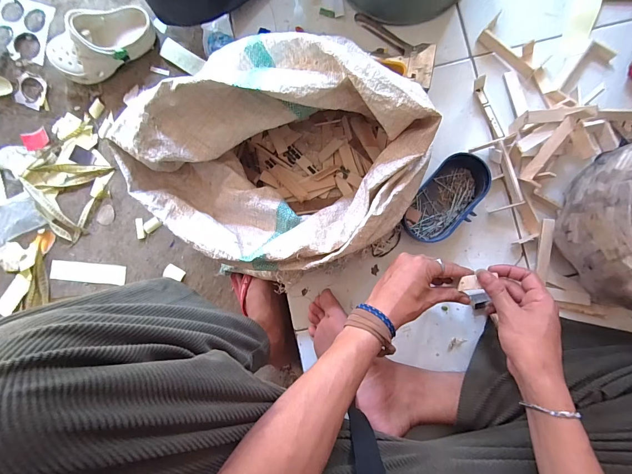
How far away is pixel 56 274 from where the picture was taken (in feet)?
2.47

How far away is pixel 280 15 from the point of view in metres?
0.58

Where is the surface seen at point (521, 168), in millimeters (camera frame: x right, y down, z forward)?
(337, -112, 523)

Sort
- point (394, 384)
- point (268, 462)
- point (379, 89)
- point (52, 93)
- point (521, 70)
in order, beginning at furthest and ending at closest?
point (52, 93) → point (521, 70) → point (394, 384) → point (379, 89) → point (268, 462)

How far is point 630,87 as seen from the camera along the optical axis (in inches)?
20.67

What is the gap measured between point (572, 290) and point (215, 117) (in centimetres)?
60.6

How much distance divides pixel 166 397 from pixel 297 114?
1.268 ft

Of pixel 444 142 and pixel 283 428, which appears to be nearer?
pixel 283 428

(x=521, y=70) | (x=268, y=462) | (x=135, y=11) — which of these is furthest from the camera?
(x=135, y=11)

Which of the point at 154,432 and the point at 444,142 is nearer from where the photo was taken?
the point at 154,432

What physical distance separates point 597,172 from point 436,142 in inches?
8.82

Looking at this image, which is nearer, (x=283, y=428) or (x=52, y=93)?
(x=283, y=428)

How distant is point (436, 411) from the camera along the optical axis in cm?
46.2

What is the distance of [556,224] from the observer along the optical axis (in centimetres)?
49.1

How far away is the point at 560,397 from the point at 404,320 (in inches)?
6.59

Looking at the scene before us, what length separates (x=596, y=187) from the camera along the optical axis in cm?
42.2

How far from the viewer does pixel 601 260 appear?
1.360 ft

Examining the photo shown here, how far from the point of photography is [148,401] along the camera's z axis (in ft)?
0.76

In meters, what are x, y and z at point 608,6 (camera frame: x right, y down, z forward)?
(0.506, -0.398, 0.553)

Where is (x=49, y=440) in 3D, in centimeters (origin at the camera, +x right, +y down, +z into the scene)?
(-15.0, 11.5, 18.0)

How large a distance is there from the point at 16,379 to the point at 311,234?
32.2 cm

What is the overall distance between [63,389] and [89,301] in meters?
0.15

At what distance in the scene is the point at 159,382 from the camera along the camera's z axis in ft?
0.79
